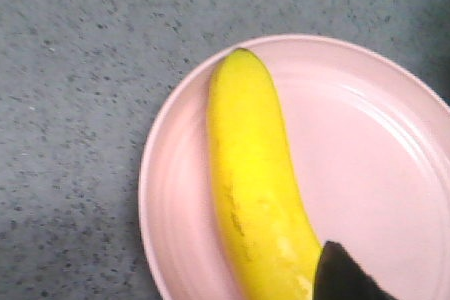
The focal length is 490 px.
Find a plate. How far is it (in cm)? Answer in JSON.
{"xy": [386, 188], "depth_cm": 27.6}
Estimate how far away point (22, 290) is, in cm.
22.4
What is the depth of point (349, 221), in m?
0.27
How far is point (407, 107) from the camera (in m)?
0.28
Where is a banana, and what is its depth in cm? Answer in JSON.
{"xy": [256, 198], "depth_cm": 21.7}
